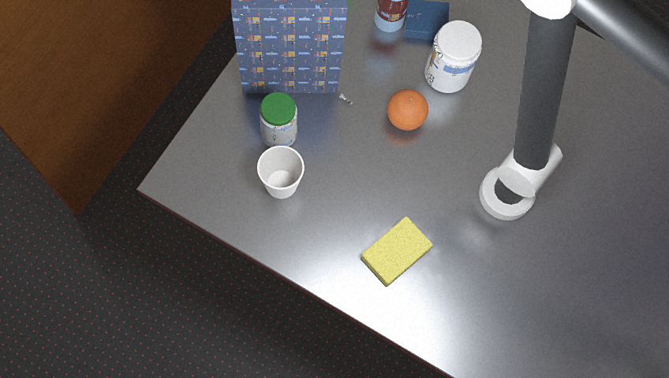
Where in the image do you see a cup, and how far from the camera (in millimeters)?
(280, 171), 1501 millimeters

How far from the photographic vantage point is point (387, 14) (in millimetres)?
1555

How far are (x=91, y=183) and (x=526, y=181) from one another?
1.317m

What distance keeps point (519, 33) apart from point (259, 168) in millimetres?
623

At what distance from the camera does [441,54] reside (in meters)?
1.465

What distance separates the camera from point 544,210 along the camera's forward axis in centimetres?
150.5

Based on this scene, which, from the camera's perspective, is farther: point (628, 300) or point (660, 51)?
point (628, 300)

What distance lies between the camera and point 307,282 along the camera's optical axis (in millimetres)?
1438

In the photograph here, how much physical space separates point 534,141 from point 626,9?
344 millimetres

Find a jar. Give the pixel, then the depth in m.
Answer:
(453, 56), 1.447 m

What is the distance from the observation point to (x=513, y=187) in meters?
1.366

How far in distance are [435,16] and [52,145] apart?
3.084 ft

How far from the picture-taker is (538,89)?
3.647 feet

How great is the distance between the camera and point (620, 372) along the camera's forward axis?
4.633ft

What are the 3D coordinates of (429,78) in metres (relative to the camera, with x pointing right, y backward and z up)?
(0.186, -1.558, 0.217)

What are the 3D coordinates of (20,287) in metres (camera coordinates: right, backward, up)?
(-0.846, -2.144, -0.264)

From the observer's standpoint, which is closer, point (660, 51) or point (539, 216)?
point (660, 51)

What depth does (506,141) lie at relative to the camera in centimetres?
154.8

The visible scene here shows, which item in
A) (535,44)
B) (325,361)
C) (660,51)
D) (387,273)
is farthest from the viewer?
(325,361)
